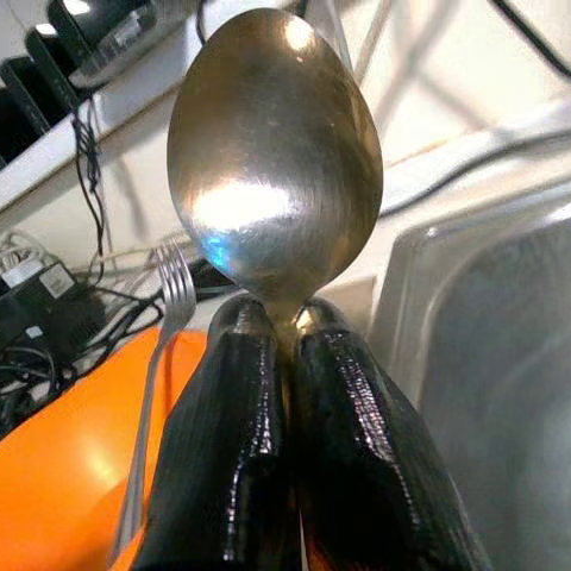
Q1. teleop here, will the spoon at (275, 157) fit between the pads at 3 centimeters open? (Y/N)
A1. N

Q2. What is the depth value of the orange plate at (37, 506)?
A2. Close to 0.272 meters.

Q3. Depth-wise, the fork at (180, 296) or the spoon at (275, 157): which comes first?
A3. The spoon is nearer the lens.

